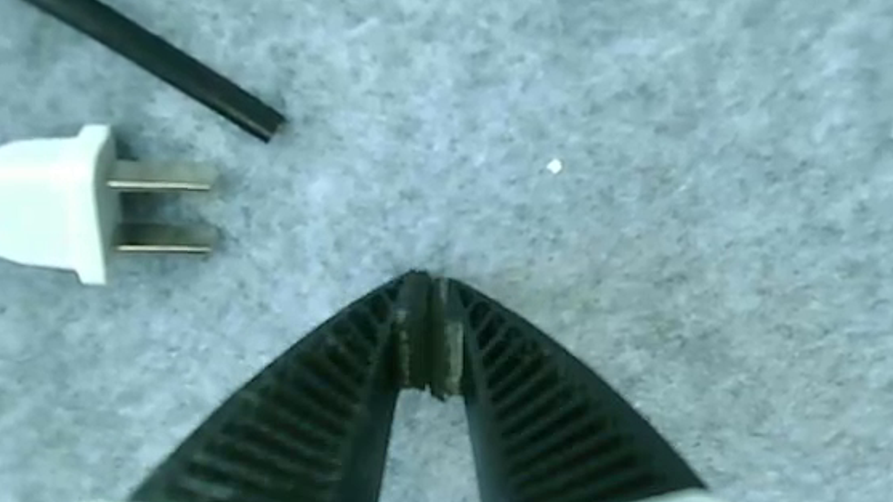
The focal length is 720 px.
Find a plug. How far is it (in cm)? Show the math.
Position in the image: (37, 199)
Edges: (85, 127), (85, 283)
Span in pixels = 283 - 127 = 156 px
Actual span ≈ 2.4 cm
Distance = focal length · actual span / span in pixels = 720 · 2.4 / 156 = 11.1 cm
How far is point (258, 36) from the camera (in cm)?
10.4
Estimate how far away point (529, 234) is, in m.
0.12
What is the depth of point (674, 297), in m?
0.13
